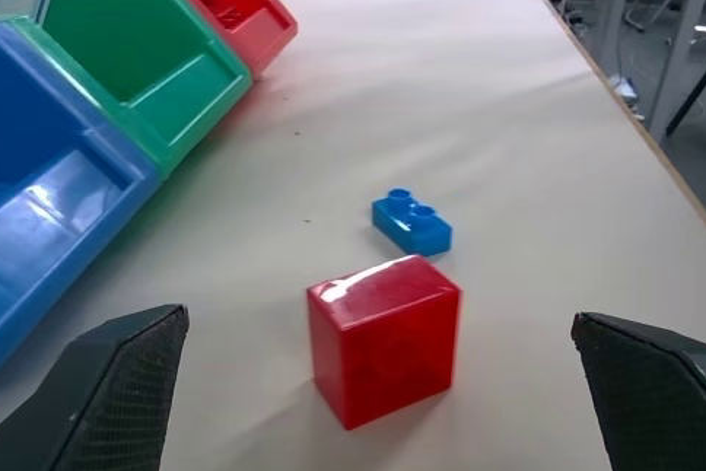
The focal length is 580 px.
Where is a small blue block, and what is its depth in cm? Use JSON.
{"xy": [414, 228], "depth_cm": 21.0}
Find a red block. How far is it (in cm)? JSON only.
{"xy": [381, 320], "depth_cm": 13.2}
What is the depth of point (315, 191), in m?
0.26
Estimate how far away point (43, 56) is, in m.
0.19
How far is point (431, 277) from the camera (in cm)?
14.3
